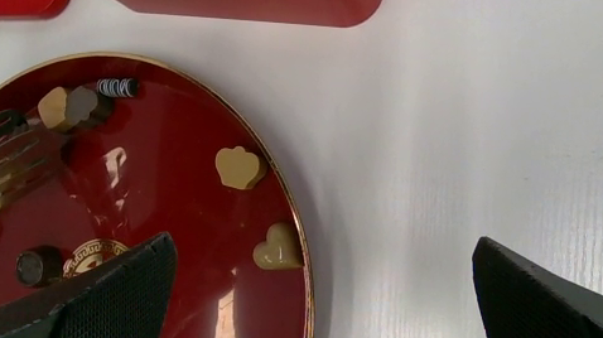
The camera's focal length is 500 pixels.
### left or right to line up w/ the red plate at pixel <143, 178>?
left

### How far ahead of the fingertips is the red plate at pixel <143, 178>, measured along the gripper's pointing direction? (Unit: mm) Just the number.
126

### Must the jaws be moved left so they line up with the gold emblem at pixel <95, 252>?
Yes.

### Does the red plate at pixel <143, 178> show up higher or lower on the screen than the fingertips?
Higher.

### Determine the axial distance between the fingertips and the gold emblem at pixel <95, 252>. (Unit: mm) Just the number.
92

